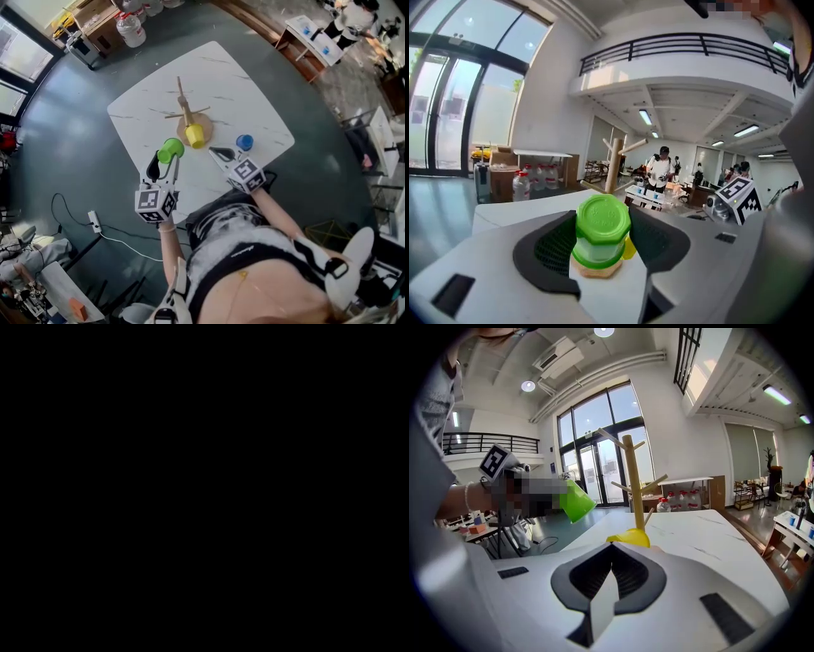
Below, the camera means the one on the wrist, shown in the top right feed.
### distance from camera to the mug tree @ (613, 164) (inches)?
8.9 inches

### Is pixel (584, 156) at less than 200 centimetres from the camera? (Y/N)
N

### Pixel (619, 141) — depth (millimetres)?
222 millimetres

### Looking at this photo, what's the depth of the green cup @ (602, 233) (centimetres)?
7.7 centimetres

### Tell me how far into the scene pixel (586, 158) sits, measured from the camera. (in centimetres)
371.2 centimetres

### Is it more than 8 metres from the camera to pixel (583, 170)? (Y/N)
N

